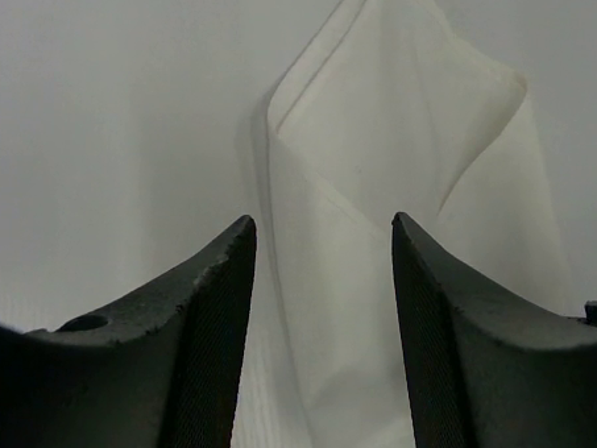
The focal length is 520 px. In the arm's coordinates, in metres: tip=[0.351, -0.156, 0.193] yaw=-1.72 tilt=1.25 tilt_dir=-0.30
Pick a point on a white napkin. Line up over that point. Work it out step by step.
White napkin: pixel (392, 119)
Where the gripper would land: (199, 282)
Gap right in the image ~ 0.134 m
Gap up in the image ~ 0.125 m
Image right, in the arm's axes = (cos(yaw), sin(yaw)) = (cos(-1.72), sin(-1.72)) = (-0.149, -0.989)
Image up, in the arm's axes = (-sin(yaw), cos(yaw)) = (0.989, -0.149)
Move = gap right * image right + gap up * image up = 0.134 * (-0.149, -0.989) + 0.125 * (0.989, -0.149) = (0.104, -0.151) m
Target = tip + move = (0.351, -0.156) + (0.104, -0.151) = (0.455, -0.307) m
Distance to move = sqrt(0.104**2 + (-0.151)**2) = 0.183 m
Lined up to begin with (within 0.02 m)? 0.183 >= 0.02, so no
